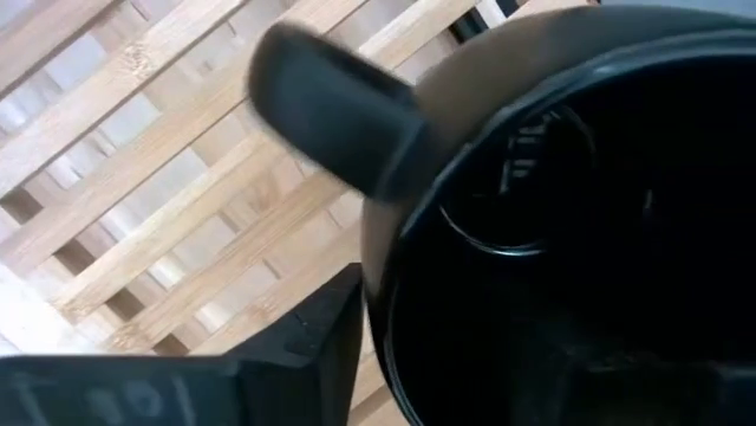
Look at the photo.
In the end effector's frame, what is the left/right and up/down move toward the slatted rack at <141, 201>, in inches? left: 4.4 / up: 0.3
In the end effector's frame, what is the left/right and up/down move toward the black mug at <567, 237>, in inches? right: 2.1 / up: 0.0
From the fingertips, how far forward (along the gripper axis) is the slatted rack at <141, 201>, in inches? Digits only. 2.1
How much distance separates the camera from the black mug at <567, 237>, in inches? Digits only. 5.4
